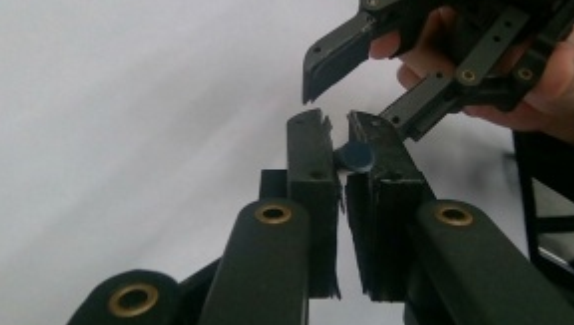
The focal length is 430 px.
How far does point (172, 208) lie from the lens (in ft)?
0.676

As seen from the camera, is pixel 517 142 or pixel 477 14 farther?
pixel 517 142

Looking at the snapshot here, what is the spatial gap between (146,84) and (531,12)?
0.669 feet

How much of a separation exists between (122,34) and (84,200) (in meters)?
0.136

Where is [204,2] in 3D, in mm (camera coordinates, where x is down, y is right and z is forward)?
(-131, -68, 350)

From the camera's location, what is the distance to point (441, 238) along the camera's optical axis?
0.069m

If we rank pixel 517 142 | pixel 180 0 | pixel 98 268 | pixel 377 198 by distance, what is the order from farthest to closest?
pixel 517 142 → pixel 180 0 → pixel 98 268 → pixel 377 198

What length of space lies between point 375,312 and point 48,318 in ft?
0.454

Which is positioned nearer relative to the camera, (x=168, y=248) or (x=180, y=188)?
(x=168, y=248)

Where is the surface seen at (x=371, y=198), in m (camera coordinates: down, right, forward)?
(0.007, 0.016, 0.082)

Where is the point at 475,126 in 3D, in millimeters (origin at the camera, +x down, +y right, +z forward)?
(-31, 163, 371)

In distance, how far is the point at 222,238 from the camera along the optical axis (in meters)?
0.205

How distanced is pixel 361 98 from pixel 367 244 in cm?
26.6

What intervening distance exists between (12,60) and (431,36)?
0.738ft

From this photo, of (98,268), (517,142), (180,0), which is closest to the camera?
(98,268)

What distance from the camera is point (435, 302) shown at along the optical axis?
7.5 centimetres

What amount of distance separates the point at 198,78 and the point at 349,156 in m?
0.212

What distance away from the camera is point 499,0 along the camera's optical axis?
0.182 meters

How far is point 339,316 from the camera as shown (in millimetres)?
200

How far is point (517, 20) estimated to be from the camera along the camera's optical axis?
17.3cm

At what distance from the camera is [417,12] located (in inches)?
7.52

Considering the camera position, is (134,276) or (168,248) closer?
(134,276)

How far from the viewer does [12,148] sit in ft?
0.643
